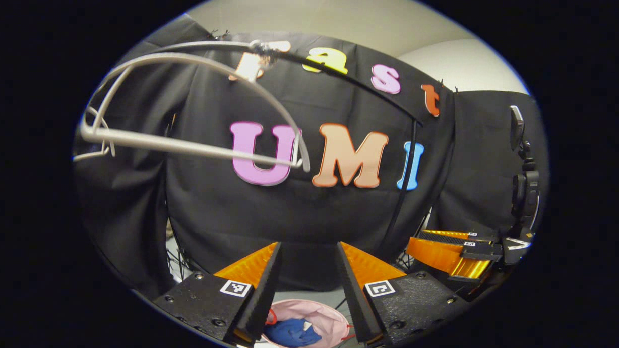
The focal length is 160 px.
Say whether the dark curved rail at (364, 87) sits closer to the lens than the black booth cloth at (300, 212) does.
Yes
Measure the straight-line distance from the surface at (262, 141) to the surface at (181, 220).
0.631m
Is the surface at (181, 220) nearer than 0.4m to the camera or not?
No
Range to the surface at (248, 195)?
0.629m
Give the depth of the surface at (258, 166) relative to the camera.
0.624m
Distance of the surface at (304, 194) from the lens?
0.661m
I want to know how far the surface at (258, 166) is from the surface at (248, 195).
0.141m
